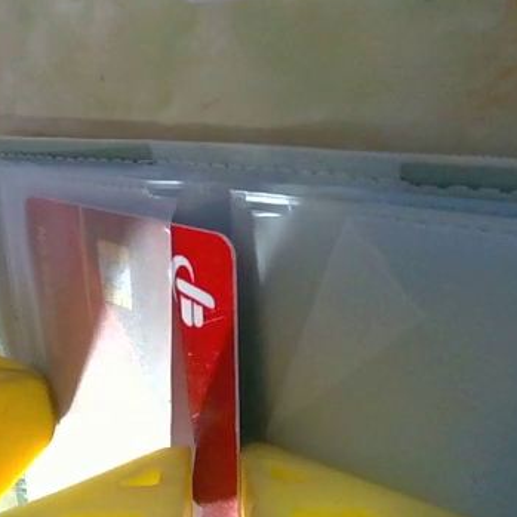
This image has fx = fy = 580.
To line the gripper up with the red credit card at x=202, y=254, it should move 0cm left and 4cm up.
